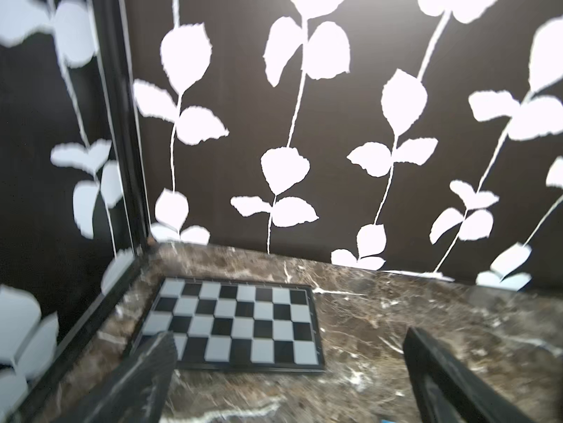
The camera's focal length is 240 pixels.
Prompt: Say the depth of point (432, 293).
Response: 21.6 in

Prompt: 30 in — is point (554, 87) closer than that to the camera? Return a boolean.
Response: true

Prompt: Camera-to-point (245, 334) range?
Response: 14.4 in

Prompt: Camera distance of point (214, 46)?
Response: 15.4 in

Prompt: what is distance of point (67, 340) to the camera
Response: 15.5 in

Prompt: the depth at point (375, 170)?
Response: 19.2 in

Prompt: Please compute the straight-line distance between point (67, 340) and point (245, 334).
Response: 11.5 in

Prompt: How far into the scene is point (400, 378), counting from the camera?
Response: 14.9 in

